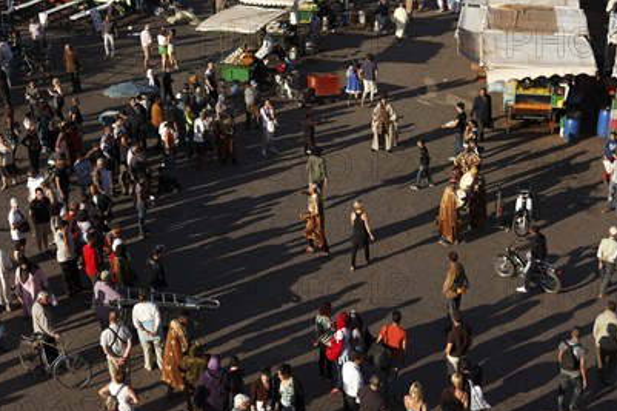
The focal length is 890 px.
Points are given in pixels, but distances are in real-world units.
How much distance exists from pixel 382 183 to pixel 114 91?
663cm

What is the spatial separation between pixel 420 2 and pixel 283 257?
770 inches

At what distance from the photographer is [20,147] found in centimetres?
2102

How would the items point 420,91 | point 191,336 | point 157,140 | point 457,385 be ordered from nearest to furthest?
point 457,385, point 191,336, point 157,140, point 420,91

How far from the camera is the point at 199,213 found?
17947mm

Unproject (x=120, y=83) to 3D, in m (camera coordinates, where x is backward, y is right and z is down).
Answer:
(-23.30, -4.86, -3.15)

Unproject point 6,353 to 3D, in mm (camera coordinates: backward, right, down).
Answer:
(-13578, -4527, 2221)

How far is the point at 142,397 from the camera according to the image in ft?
40.8

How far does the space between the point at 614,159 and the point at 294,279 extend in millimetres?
6743

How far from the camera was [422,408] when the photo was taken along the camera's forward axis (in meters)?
10.3

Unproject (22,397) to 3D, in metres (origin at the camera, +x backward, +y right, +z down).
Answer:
(-12.55, -3.97, 2.68)

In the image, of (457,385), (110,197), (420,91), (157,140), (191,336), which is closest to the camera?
(457,385)

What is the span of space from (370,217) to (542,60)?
6188 mm

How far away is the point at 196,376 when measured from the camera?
37.6 ft

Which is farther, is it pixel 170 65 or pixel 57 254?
pixel 170 65

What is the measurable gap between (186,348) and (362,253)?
5.20m

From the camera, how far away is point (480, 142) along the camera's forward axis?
21055mm

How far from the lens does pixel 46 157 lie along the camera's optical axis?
20.1 meters

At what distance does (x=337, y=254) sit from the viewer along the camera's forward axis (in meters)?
16.2

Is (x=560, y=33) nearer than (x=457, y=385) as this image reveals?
No

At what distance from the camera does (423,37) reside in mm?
29536

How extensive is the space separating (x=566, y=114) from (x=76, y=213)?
39.9ft

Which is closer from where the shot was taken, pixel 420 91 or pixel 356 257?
pixel 356 257
